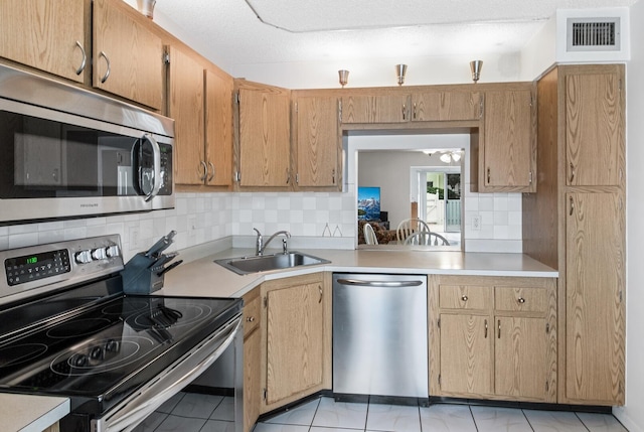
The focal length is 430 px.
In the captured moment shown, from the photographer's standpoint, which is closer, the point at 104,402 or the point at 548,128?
the point at 104,402

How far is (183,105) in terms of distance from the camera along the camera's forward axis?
2.13 meters

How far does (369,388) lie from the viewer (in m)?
2.67

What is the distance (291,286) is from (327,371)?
2.03ft

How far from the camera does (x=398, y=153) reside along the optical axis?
3.35 meters

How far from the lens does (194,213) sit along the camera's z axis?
292cm

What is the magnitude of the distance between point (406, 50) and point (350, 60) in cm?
43

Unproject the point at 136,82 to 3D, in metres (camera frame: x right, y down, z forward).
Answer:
(-0.74, -0.53, 1.73)

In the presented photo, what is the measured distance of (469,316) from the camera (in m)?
2.59

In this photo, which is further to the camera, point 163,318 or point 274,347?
point 274,347

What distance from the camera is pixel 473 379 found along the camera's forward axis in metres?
2.59

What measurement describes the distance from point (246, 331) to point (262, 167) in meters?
1.24

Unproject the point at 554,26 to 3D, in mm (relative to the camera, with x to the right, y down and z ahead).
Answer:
(1337, -1086, 2488)

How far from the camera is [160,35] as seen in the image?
1.95 metres

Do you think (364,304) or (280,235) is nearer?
(364,304)

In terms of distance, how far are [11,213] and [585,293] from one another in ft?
8.90

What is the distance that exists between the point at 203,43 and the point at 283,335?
2015 millimetres

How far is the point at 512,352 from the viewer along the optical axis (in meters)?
2.54

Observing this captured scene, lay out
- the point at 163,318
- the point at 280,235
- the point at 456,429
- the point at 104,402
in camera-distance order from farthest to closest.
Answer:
the point at 280,235, the point at 456,429, the point at 163,318, the point at 104,402

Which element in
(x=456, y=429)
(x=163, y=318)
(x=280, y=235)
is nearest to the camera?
(x=163, y=318)

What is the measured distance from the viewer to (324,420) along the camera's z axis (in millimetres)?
2504

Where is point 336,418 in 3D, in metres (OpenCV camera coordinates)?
(0.09, 1.18, 2.53)

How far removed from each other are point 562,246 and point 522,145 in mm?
733
